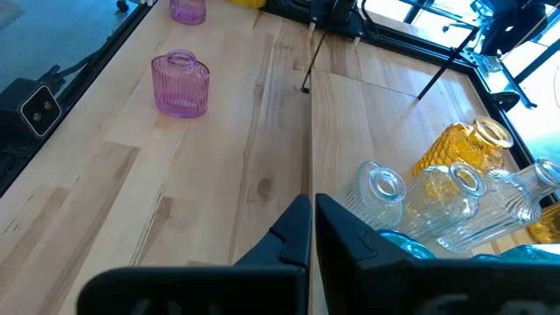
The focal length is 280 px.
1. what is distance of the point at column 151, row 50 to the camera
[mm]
The point at column 151, row 50 sits about 451 mm away.
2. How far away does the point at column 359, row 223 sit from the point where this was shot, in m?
That's 0.078 m.
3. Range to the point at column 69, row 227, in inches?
It's about 10.6 in away.
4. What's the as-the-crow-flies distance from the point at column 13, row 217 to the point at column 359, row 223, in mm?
That's roughly 331 mm.
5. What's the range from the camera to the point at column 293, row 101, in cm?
The depth is 47.0 cm.
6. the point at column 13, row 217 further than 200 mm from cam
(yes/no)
yes
